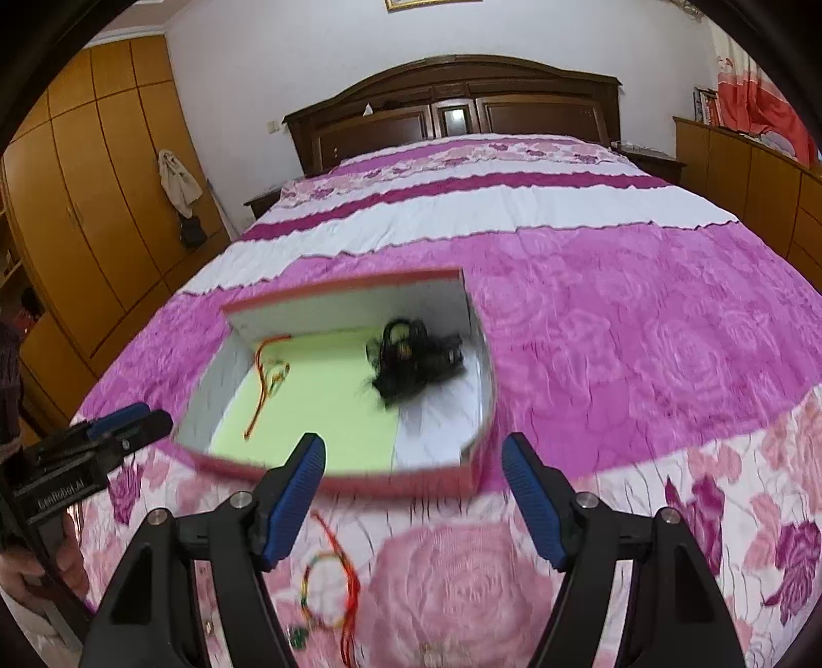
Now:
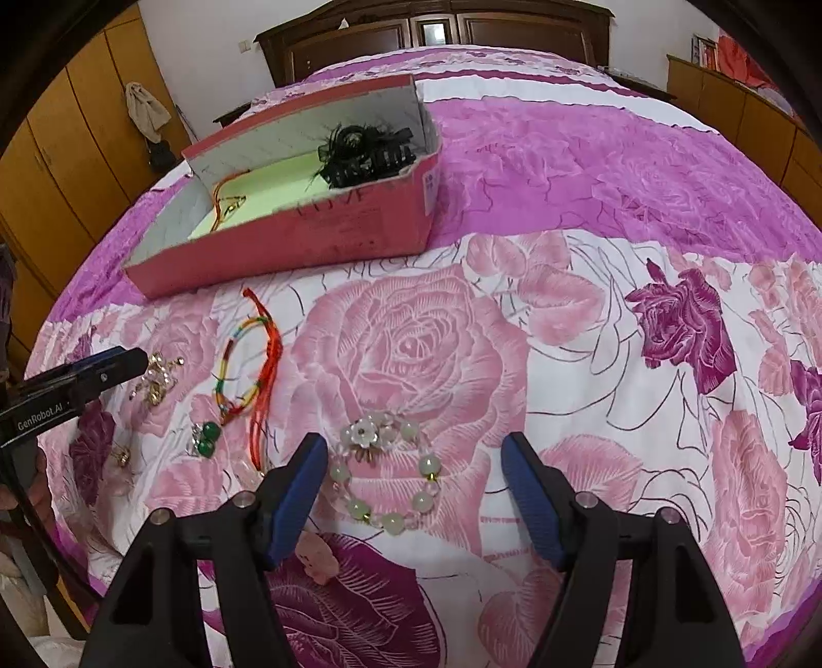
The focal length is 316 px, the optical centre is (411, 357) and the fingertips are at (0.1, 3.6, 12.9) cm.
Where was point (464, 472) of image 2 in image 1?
out of view
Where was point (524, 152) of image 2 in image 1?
[569, 355]
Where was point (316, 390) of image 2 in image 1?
[393, 622]
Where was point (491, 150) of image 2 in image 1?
[538, 355]
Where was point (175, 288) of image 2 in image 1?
[231, 470]
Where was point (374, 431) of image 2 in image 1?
[439, 654]
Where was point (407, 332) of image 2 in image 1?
[462, 579]
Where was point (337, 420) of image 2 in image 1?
[410, 644]
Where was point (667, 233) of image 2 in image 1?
[691, 428]
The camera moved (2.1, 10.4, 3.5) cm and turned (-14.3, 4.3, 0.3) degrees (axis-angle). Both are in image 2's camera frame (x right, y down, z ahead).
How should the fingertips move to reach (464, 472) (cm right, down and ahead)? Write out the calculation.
In image 1: out of view, so can't triangulate
Depth by eye ≈ 11.1 cm
Right of the camera ≈ 2.0 cm
Down from the camera ≈ 4.3 cm
From the fingertips = (right, down, depth) - fingertips = (2.0, 4.3, 11.1) - (0.1, 3.6, 12.9) = (1.9, 0.7, -1.8) cm
Between the fingers? yes
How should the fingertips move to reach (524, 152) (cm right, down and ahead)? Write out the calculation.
In image 1: (569, 355)
Lens distortion: too large to triangulate
Depth by eye ≈ 20.8 cm
Right of the camera ≈ 9.3 cm
Down from the camera ≈ -16.9 cm
From the fingertips = (right, down, depth) - fingertips = (9.3, -16.9, 20.8) - (0.1, 3.6, 12.9) = (9.2, -20.5, 7.9) cm
Between the fingers? no
